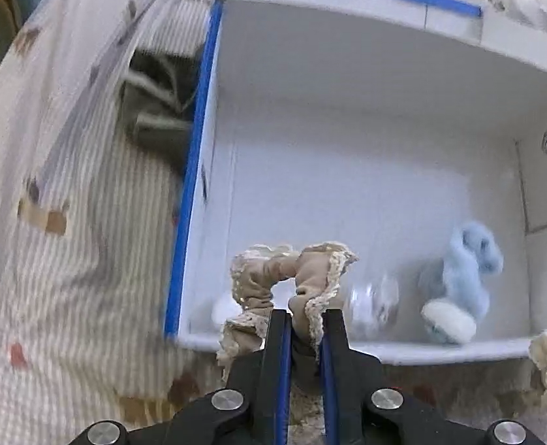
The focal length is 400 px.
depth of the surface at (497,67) 11.1 in
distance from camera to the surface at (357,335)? 11.6 in
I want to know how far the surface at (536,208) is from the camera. 13.7 in
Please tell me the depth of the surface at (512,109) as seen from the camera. 13.1 in
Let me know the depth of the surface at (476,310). 10.6 in
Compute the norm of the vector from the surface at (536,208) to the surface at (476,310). 6.4 in
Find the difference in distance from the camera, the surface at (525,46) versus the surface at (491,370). 2.3 in
